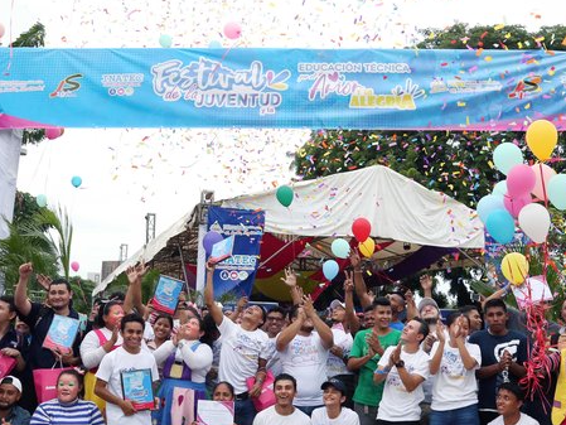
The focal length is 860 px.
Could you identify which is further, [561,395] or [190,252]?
[190,252]

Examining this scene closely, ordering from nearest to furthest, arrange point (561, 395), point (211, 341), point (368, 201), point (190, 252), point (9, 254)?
1. point (561, 395)
2. point (211, 341)
3. point (9, 254)
4. point (368, 201)
5. point (190, 252)

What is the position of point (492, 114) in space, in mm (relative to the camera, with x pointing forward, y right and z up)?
(9107, 2237, 1051)

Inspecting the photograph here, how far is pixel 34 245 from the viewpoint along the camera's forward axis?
8.60 meters

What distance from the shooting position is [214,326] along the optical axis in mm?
7061

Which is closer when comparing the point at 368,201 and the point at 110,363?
the point at 110,363

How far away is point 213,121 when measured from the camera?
9135 millimetres

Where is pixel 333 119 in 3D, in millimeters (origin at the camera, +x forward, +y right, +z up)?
(9185, 542, 1001)

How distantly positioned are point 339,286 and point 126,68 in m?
9.35

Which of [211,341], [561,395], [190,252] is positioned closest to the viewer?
[561,395]

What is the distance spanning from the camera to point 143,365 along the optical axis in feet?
20.7

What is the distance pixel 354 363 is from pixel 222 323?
1.12 m

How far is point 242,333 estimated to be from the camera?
22.5ft

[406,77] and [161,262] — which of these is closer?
[406,77]

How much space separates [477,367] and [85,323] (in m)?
3.14

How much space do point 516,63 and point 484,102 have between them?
1.81 feet

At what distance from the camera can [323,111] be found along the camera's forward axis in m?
9.16

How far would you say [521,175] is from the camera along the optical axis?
20.3 feet

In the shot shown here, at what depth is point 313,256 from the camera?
16.4 m

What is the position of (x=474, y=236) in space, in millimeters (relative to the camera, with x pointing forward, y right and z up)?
(11394, 2567, -321)

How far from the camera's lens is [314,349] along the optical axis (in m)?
6.97

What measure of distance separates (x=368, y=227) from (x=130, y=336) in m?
4.36

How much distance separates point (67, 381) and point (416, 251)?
10.6 meters
